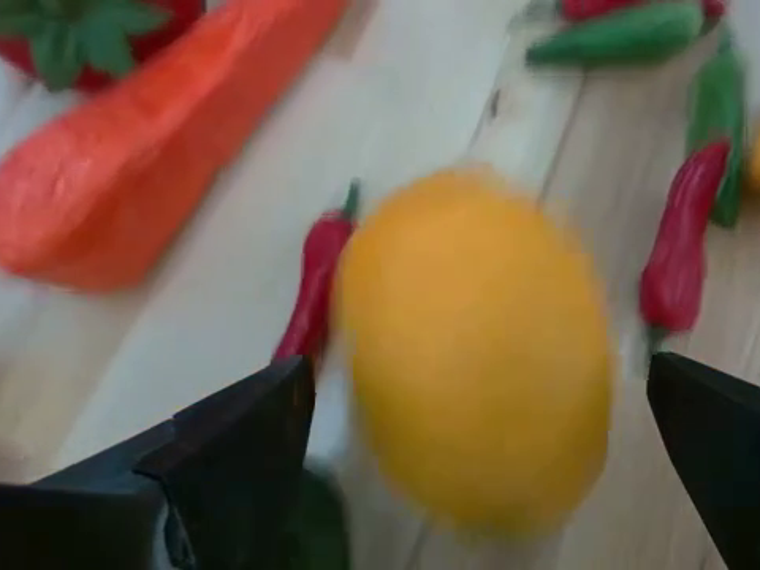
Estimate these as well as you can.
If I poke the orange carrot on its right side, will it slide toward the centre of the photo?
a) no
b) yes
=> a
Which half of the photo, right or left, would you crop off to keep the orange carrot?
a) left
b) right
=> b
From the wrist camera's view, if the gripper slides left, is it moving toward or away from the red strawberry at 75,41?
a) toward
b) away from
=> a
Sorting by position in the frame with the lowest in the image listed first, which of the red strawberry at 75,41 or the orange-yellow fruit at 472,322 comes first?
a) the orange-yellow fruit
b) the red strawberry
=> a
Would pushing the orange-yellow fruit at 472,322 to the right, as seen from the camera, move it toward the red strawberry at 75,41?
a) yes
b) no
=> b
